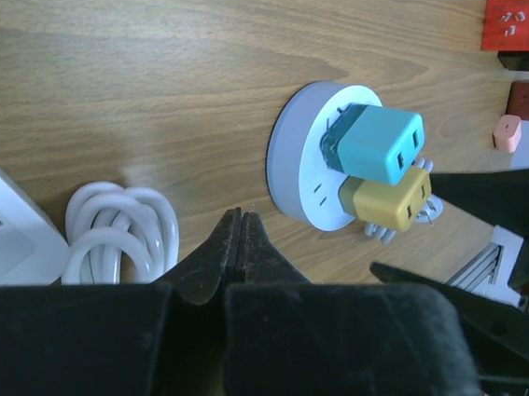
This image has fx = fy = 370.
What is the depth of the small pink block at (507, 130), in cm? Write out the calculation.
Physical span ≈ 5.7 cm
Endpoints: (507, 115), (507, 152)
Span in the image = 152 - 115 = 37 px
Distance from the camera = focal length · physical span / span in the image = 370 · 5.7 / 37 = 57.0 cm
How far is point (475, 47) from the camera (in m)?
0.423
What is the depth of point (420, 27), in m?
0.325
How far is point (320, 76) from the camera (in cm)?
24.9
